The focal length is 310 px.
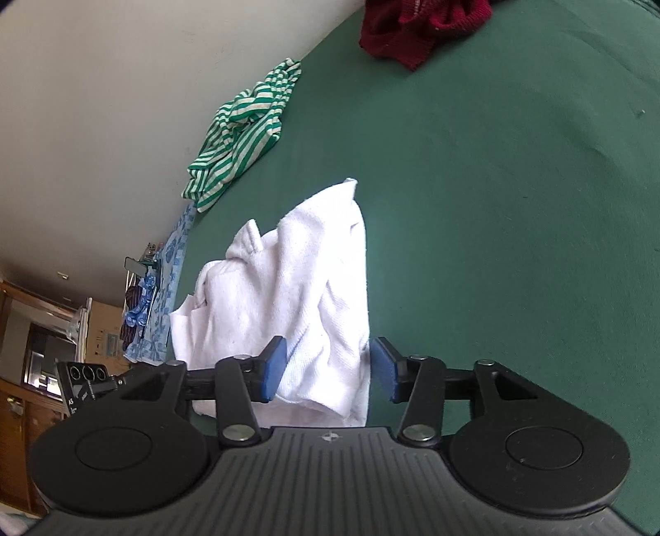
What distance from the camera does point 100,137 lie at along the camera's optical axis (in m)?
0.597

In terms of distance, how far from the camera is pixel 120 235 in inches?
40.22

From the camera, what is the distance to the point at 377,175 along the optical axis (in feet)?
0.821

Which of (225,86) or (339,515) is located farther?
(225,86)

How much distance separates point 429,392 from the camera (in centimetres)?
7.5

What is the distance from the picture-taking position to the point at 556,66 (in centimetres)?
14.3

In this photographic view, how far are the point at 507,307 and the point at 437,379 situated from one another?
8.6cm

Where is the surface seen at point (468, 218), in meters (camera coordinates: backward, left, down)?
(-0.177, -0.084, -0.033)

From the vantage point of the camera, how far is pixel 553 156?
0.459 ft

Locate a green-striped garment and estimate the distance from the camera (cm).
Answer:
(243,132), 45.1 cm

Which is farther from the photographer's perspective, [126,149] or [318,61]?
[126,149]

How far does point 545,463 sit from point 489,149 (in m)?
0.195

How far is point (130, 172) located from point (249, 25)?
0.577 m

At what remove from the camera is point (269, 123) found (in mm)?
404

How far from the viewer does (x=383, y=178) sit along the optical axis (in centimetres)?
24.5

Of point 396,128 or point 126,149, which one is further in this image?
point 126,149

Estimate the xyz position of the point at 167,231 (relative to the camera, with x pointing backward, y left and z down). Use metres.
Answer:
(-1.013, 0.622, -0.148)

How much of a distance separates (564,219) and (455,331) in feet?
0.291
